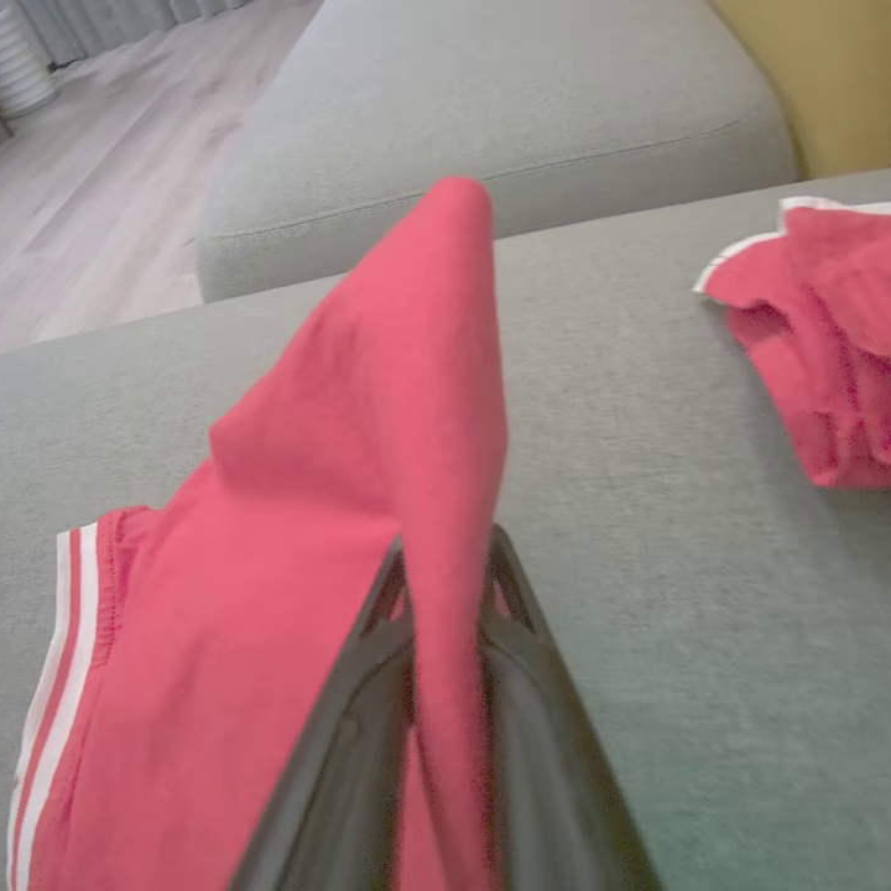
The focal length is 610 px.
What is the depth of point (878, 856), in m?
0.150
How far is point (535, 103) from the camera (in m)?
0.535
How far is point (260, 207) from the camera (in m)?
0.576
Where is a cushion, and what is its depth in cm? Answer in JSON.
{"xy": [593, 103], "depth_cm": 51.8}
